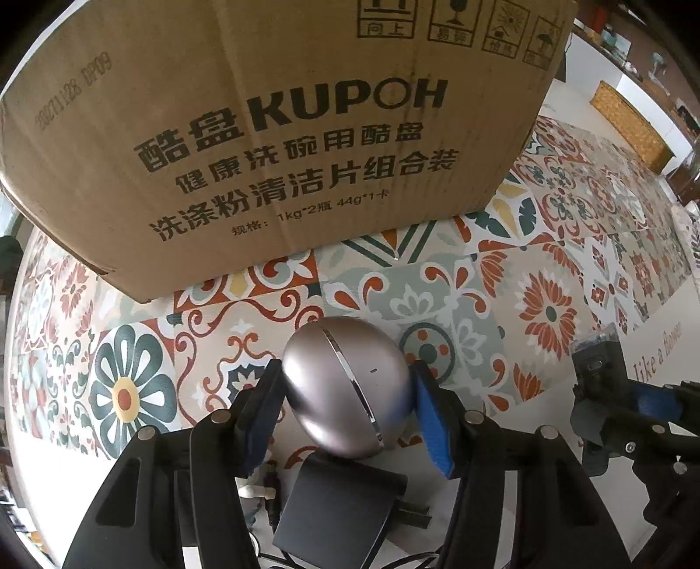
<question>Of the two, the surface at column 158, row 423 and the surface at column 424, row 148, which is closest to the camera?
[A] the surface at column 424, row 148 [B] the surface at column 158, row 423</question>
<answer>[A] the surface at column 424, row 148</answer>
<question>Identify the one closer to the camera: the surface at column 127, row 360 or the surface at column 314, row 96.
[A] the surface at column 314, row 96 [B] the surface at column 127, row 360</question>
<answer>[A] the surface at column 314, row 96</answer>
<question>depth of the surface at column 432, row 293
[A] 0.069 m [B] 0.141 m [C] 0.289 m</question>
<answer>[B] 0.141 m</answer>
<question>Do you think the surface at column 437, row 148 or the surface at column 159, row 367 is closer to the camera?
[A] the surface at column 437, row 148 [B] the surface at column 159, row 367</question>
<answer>[A] the surface at column 437, row 148</answer>
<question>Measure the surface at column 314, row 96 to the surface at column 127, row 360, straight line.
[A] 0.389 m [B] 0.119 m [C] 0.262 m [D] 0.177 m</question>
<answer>[D] 0.177 m</answer>
